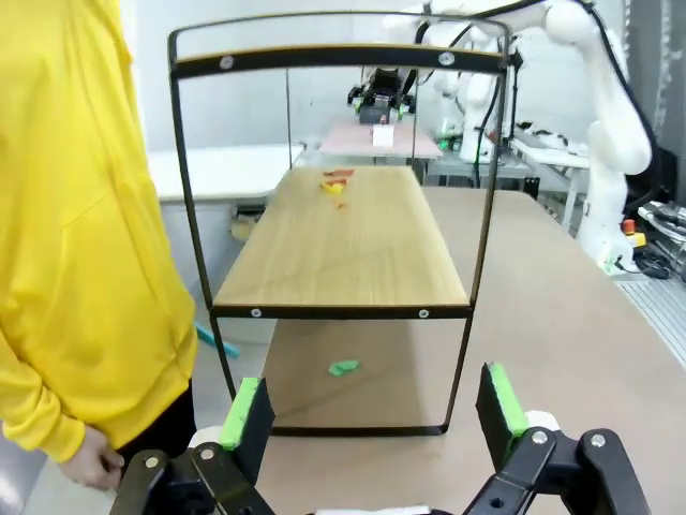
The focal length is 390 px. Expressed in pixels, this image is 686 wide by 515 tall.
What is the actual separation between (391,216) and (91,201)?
1.114 feet

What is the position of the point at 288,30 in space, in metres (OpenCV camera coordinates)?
(-0.520, -2.060, 2.756)

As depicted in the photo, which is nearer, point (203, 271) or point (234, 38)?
point (203, 271)

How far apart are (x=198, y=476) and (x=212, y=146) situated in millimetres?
2662

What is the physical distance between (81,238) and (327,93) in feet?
10.291

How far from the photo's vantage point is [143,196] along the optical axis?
0.441 metres

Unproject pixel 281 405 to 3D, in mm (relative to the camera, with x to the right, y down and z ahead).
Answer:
(-77, 140, 405)

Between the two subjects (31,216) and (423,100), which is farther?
(423,100)

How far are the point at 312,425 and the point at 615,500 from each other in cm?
34.8

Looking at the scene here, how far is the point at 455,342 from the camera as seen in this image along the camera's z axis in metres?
0.489

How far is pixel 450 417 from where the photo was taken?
348 millimetres

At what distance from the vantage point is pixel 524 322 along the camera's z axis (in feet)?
1.705

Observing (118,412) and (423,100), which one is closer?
(118,412)

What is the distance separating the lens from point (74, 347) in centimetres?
34.5

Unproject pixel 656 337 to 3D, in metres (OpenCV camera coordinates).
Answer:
(0.477, 0.094, 0.466)

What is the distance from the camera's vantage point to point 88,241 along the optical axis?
1.149 feet

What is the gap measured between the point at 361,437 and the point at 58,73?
1.593ft

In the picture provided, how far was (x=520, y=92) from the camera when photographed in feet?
9.711

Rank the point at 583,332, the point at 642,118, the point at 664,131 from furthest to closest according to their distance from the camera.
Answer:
the point at 664,131 → the point at 642,118 → the point at 583,332

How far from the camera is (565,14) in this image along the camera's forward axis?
59.5 centimetres

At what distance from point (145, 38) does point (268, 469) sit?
1903 mm

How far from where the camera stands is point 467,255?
0.693 metres

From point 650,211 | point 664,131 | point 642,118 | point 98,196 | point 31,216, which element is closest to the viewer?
point 31,216
